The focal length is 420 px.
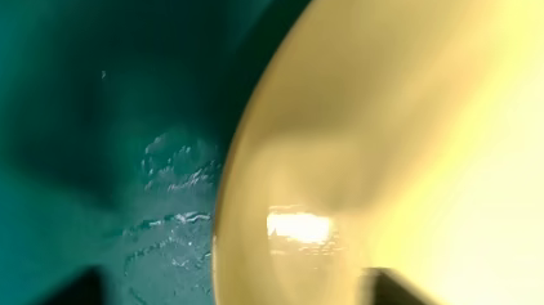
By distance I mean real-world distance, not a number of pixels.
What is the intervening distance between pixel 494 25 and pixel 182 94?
7.4cm

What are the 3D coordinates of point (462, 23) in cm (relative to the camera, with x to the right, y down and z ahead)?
(4.3, -3.0, 9.8)

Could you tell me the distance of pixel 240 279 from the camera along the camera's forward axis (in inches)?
4.73

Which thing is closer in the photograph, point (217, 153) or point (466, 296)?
point (217, 153)

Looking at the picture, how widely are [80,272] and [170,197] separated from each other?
3.6 cm

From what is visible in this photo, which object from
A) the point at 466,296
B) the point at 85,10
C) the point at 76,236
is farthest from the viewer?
the point at 466,296

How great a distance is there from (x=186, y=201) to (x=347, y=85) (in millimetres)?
50

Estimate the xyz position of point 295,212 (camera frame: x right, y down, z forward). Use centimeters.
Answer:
(0.6, 1.6, 11.3)

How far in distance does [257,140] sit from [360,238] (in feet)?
0.135

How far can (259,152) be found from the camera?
10.5cm

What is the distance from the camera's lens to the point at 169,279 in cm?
12.0

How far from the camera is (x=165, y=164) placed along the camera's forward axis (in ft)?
0.342

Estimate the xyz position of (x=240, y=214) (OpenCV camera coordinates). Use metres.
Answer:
(-0.009, 0.016, 0.111)

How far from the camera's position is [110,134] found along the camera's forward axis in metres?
0.099

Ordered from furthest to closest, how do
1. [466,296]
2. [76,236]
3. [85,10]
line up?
[466,296]
[76,236]
[85,10]

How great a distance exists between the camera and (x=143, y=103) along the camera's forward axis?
0.097 meters

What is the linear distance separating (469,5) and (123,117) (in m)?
0.084

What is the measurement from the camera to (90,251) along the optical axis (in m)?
0.112

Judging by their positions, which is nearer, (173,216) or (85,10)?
(85,10)

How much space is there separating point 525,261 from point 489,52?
2.65 inches

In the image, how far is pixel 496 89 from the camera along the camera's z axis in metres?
0.106

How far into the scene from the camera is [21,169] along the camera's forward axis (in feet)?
0.327
